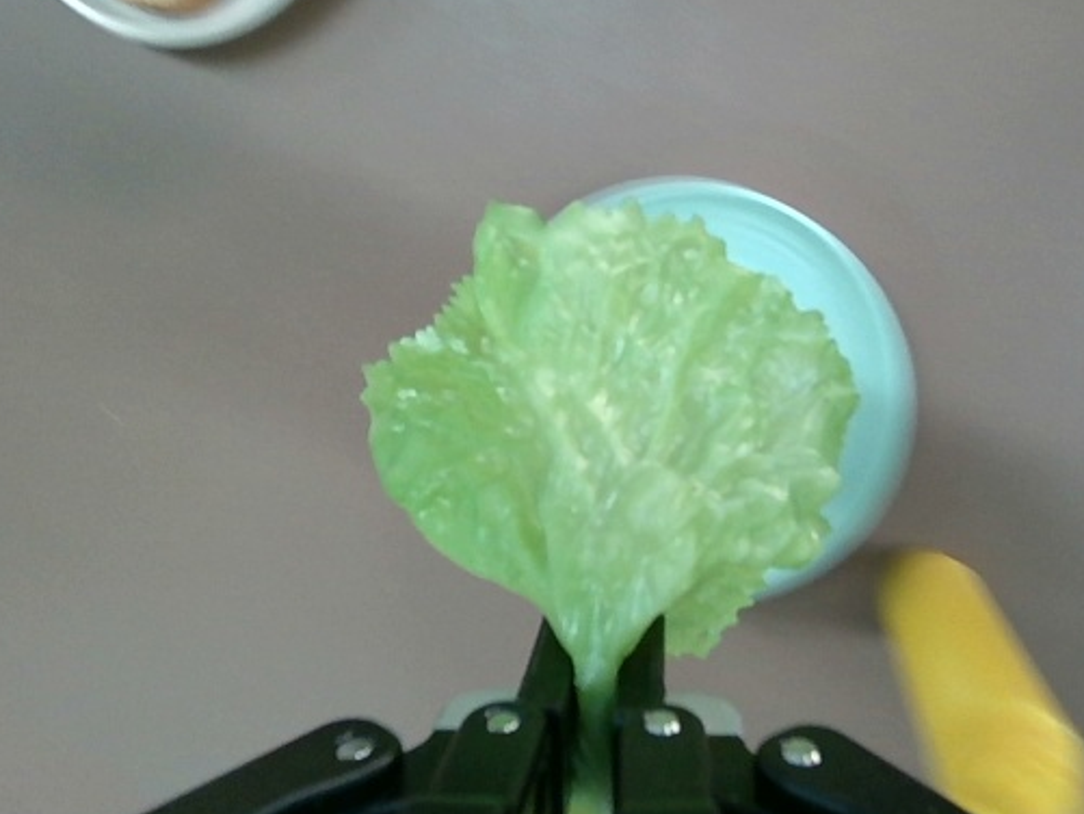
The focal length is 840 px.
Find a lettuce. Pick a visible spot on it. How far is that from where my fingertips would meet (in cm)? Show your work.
Where the fingertips would meet: at (607, 661), depth ≈ 16.4 cm
Lettuce: at (611, 427), depth ≈ 14.3 cm
Ahead = object depth - fingertip depth = 14.3 - 16.4 = -2.1 cm
Right of the fingertips ≈ 0.2 cm
Down from the fingertips ≈ -4.8 cm
Distance = √(ahead² + right² + down²) = √((-2.1)² + 0.2² + (-4.8)²) = 5.2 cm
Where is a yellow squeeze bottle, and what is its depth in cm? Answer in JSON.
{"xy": [1007, 754], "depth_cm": 26.7}
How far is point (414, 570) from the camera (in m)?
0.458
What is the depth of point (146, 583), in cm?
48.6
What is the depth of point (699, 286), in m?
0.166
